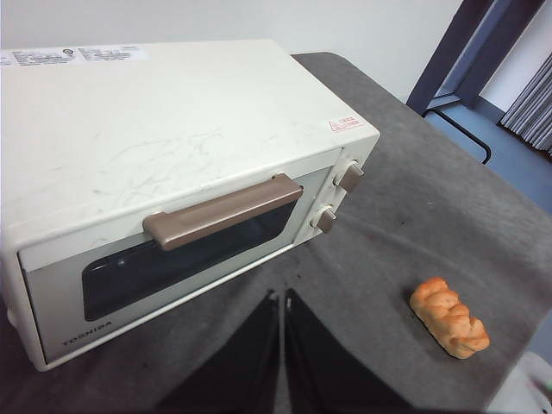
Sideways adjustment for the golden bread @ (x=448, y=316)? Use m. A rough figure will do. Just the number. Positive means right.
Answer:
0.21
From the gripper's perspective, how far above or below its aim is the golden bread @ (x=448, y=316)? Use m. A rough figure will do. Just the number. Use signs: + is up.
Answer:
-0.24
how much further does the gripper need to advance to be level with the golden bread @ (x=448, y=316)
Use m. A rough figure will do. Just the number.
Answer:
0.32
